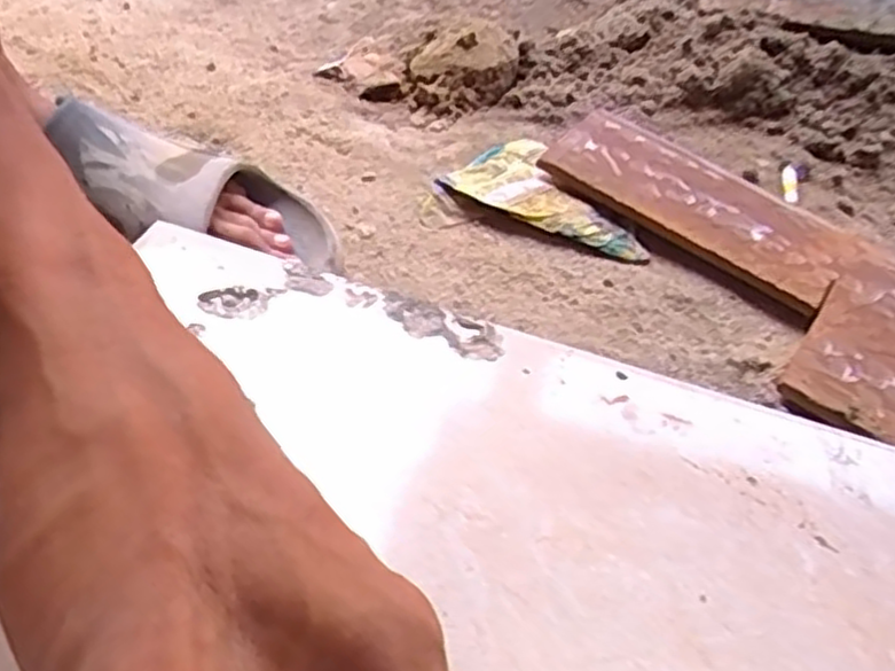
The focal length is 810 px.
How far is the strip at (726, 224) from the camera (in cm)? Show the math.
Edge pixels: (559, 136), (837, 277)
True size ≈ 20.0 cm
Size in pixels = √((837 - 559)² + (277 - 136)²) = 312 px
Depth = focal length × true size / size in pixels = 810 × 20.0 / 312 = 51.9 cm
